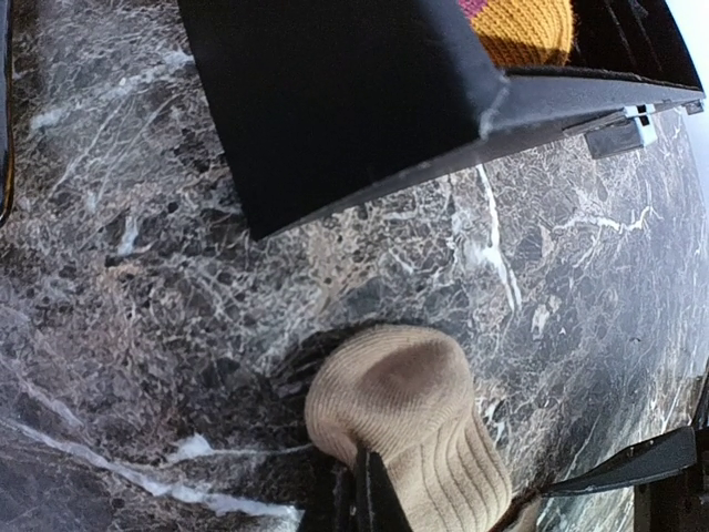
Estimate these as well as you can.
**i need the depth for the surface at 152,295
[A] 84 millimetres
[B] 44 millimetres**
[A]

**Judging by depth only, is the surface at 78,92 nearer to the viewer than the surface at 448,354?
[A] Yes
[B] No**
[A]

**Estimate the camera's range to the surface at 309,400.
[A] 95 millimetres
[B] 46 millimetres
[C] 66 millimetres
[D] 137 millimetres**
[A]

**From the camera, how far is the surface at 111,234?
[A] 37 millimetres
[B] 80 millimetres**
[B]

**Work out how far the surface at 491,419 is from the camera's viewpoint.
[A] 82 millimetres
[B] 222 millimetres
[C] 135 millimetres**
[C]

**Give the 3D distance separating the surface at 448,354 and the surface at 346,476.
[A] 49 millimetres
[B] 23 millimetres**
[A]

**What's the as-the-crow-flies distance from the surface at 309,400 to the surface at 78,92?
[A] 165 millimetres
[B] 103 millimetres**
[B]

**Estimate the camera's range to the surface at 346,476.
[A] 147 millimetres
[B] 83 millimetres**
[B]

